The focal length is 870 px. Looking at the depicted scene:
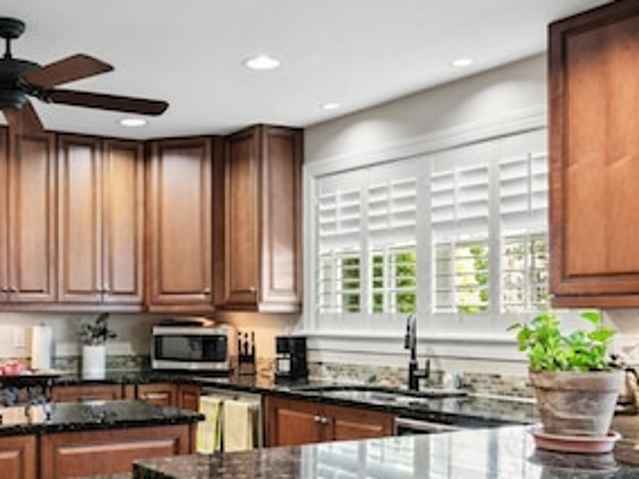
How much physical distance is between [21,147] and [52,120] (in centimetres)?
34

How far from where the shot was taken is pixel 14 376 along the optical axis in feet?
15.6

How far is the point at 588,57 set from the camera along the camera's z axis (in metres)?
3.50

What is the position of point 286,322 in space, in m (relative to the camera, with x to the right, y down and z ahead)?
(-0.22, 0.54, 5.63)

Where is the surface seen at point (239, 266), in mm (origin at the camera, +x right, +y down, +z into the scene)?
(-510, 170, 5456)

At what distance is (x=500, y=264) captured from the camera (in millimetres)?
4384

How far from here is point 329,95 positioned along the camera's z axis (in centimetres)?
475

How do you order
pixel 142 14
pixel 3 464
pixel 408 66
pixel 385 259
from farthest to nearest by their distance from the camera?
pixel 385 259 > pixel 408 66 > pixel 142 14 > pixel 3 464

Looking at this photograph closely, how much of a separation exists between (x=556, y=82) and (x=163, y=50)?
162cm

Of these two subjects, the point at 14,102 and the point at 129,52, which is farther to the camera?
the point at 129,52

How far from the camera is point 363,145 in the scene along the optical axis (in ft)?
16.8

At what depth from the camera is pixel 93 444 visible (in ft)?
9.86

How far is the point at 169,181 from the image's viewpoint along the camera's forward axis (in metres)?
5.68

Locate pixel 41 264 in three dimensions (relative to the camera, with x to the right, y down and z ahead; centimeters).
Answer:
(-175, 15, 527)

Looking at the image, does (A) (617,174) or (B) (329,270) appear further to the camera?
(B) (329,270)

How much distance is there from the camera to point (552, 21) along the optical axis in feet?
11.9

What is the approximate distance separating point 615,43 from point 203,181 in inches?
115

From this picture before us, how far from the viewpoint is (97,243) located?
5515 mm

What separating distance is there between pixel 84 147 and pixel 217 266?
1.16 m

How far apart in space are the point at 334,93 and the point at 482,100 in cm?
76

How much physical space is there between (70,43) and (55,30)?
0.60 ft

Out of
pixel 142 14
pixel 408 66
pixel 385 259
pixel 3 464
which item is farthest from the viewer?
pixel 385 259
